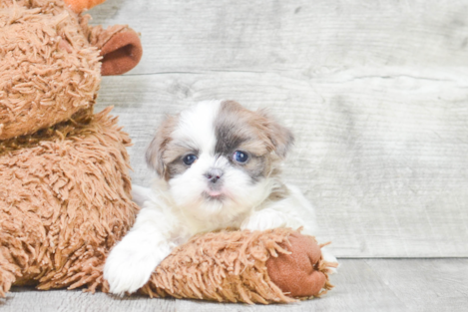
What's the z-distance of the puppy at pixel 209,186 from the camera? approx. 32.5 in
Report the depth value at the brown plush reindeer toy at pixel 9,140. approx. 34.2 in
